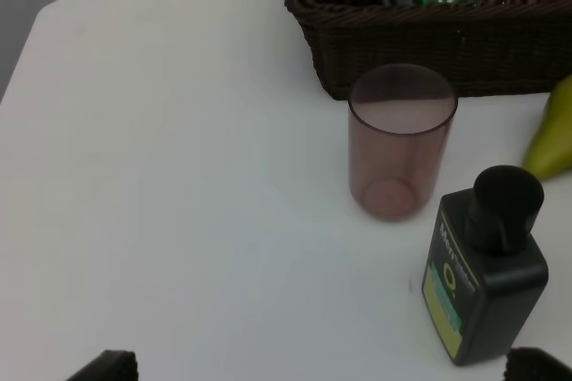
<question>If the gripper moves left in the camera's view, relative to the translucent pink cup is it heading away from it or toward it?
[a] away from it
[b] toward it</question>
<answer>a</answer>
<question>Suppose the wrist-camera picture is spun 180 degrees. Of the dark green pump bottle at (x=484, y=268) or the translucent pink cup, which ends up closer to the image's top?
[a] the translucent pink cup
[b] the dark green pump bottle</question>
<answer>b</answer>
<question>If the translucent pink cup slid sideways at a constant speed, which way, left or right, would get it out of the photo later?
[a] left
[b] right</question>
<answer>a</answer>
